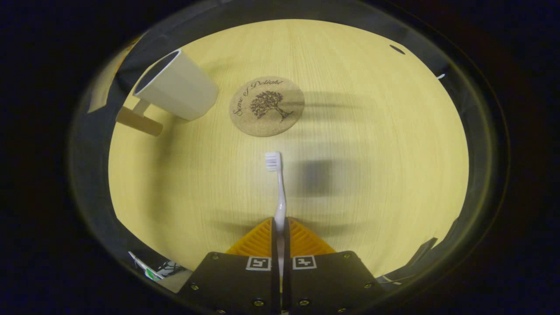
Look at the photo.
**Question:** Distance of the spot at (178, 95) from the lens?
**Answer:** 9.5 cm

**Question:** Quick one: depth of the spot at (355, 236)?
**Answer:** 12.2 cm

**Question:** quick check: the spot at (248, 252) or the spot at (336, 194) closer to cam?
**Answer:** The spot at (248, 252)

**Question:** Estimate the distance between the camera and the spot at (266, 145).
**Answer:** 13.9 cm

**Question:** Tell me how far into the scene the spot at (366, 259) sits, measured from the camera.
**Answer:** 11.8 cm

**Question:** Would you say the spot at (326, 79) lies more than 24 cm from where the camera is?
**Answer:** No

